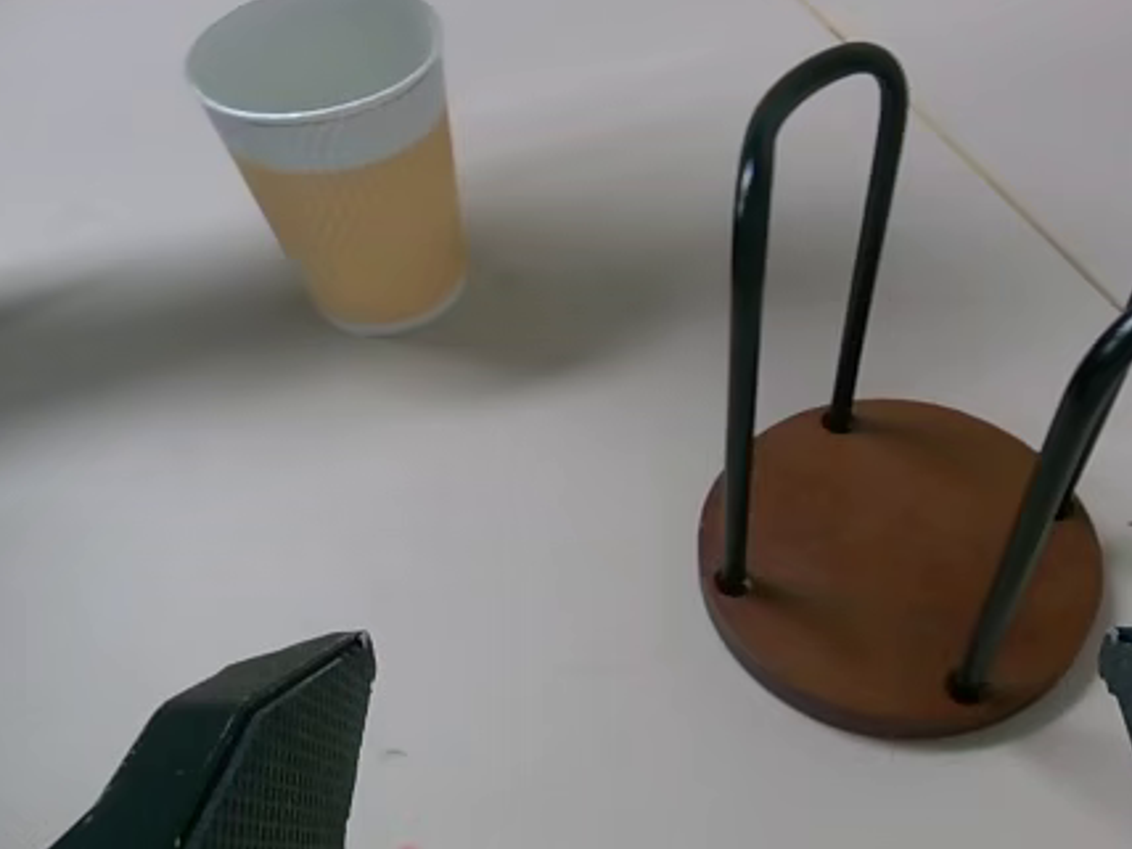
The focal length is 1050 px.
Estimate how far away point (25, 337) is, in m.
0.36
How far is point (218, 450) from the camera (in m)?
0.32
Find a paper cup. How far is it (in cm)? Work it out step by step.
Position in the image: (318, 80)
Edge pixels: (261, 202), (445, 105)
Size in the image = sqrt((445 - 261)^2 + (202 - 105)^2) = 208 px
Real size: about 6.2 cm
Distance = focal length * real size / size in the image = 1050 * 6.2 / 208 = 31.3 cm
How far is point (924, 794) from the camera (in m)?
0.25
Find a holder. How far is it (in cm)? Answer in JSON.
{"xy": [900, 609], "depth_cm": 26.5}
